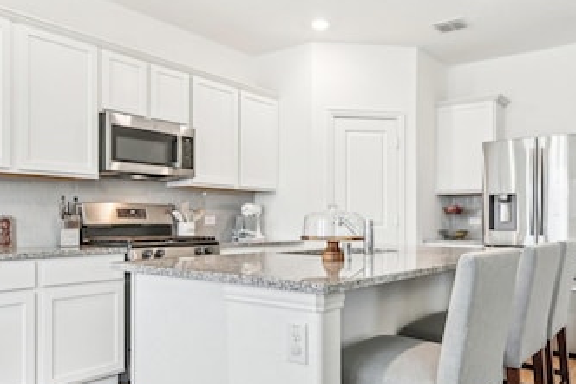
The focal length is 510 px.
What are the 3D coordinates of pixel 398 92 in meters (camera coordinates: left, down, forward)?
(-1.02, -0.90, 4.68)

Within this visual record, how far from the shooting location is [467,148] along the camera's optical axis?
188 inches

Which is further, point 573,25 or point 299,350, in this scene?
point 573,25

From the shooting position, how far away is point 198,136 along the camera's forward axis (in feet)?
13.6

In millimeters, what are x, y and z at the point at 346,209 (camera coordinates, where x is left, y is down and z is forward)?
(-541, 167, 4622)

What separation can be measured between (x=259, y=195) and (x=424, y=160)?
5.22ft

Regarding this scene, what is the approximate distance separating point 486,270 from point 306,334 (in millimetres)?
545

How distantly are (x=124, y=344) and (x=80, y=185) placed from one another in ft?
3.84

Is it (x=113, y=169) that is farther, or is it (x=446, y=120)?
(x=446, y=120)

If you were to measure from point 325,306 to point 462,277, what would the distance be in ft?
1.28

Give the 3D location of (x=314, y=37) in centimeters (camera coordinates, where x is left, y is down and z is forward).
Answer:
(-25, -135, 456)

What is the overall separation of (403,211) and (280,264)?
9.43 feet

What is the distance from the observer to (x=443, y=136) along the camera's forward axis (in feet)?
16.2

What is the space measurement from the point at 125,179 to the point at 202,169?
1.96ft

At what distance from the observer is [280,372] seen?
4.88 feet

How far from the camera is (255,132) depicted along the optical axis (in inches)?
182

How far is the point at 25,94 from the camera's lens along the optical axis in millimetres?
3093

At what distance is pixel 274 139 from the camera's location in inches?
189

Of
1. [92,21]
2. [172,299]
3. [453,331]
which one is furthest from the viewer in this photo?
[92,21]

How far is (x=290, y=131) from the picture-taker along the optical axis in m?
4.76

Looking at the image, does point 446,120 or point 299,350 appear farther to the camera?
point 446,120

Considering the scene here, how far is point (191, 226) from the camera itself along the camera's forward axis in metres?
4.21

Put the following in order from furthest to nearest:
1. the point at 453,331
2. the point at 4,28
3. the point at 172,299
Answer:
the point at 4,28
the point at 172,299
the point at 453,331
